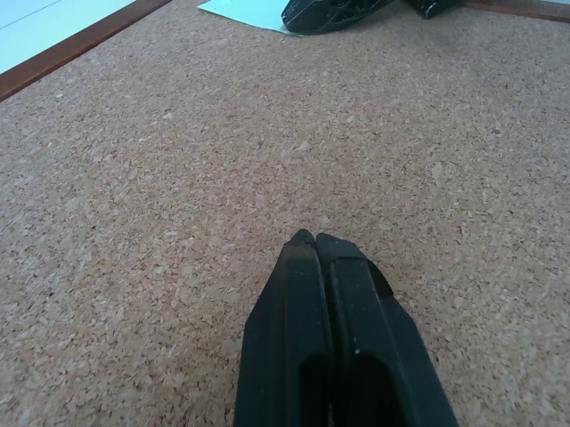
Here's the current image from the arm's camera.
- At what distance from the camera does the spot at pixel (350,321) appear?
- ~6.1 cm.
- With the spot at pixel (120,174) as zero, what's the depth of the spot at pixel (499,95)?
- ~2.2 cm.
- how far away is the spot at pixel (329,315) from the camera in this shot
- ~6.6 cm.
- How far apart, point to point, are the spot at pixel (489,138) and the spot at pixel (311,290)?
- ~10.8 cm.
